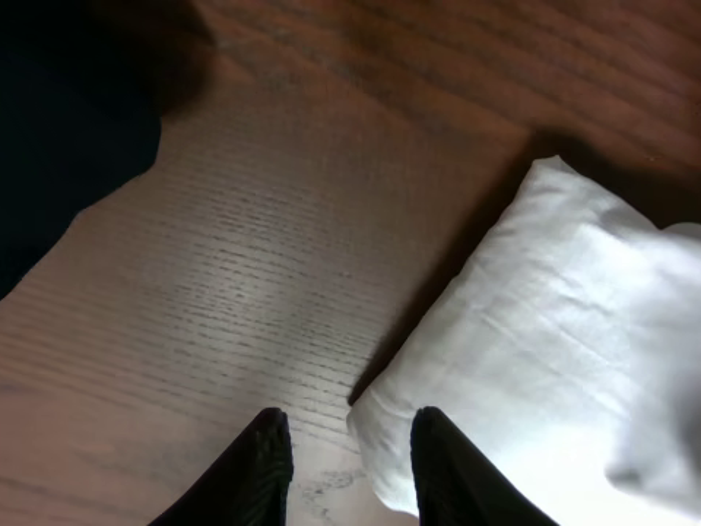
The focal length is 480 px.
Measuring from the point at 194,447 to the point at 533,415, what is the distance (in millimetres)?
183

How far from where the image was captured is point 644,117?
8.53 inches

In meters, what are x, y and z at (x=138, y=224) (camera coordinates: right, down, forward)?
(-0.101, -0.018, 0.226)

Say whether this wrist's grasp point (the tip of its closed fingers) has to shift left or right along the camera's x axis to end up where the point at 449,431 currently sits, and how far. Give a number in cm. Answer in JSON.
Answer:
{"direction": "right", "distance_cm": 1.7}

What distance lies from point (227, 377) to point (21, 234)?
0.14m

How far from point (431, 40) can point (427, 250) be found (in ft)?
0.31

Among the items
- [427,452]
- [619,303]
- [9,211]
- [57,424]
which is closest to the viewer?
[427,452]

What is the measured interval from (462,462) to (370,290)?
0.564 ft

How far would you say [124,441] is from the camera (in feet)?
0.87

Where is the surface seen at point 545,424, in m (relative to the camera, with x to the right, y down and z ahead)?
(0.084, 0.069, 0.202)

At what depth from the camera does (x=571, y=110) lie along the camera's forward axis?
0.705 ft

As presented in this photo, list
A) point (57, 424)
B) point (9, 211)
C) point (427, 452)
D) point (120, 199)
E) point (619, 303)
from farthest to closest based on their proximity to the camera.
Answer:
point (57, 424), point (120, 199), point (619, 303), point (9, 211), point (427, 452)

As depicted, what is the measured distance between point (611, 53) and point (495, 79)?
0.05 meters

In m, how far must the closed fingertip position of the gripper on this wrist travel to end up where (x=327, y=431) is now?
0.18

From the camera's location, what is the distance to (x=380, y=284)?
239 millimetres

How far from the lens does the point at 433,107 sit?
0.21 metres

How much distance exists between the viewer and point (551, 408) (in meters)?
0.20

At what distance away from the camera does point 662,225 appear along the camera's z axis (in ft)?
0.77

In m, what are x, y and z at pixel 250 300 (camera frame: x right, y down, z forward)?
(-0.050, 0.019, 0.240)

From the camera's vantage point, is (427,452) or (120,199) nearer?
(427,452)

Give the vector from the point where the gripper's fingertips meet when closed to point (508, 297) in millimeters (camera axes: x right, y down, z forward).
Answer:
(68, -19, 106)

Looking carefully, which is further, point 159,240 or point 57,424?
point 57,424

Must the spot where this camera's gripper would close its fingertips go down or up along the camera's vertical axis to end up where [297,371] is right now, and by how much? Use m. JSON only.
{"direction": "down", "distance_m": 0.024}

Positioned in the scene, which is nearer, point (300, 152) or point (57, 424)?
point (300, 152)

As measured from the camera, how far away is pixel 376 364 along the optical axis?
0.25 metres

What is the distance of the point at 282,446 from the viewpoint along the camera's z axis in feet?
0.29

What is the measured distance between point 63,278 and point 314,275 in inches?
4.88
